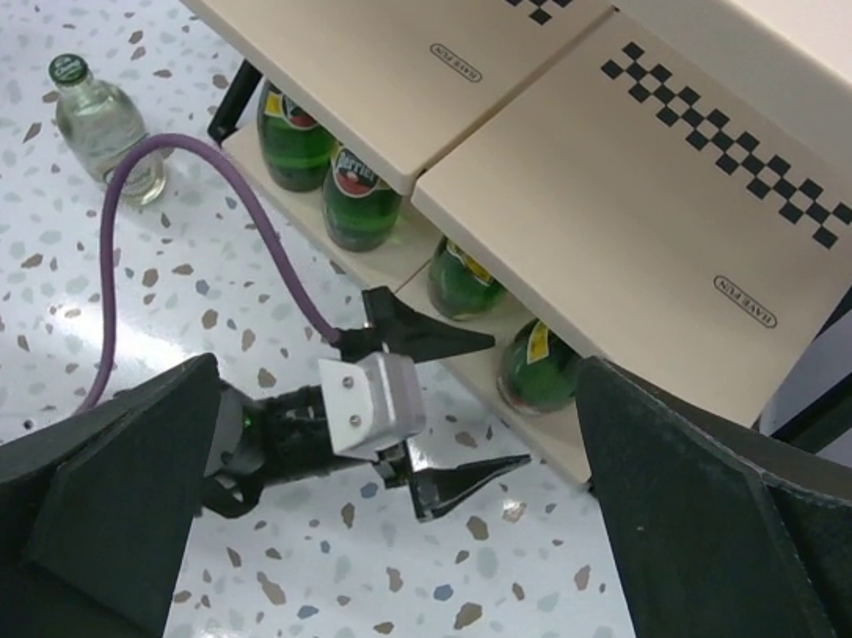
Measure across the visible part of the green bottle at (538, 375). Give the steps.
Actual size ≈ 6.1 cm
Opposite edges: (507, 347), (566, 401)
Apparent size = √((566 − 507)² + (401 − 347)²) = 80 px
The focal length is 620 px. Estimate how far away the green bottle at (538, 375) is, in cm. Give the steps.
Distance from the camera = focal length × actual size / apparent size = 620 × 6.1 / 80 = 47.3 cm
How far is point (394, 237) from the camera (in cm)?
58.3
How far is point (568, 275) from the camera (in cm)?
35.2
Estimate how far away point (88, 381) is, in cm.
53.8
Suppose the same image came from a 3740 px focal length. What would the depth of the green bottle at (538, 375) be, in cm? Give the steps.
Distance from the camera = focal length × actual size / apparent size = 3740 × 6.1 / 80 = 285.2 cm
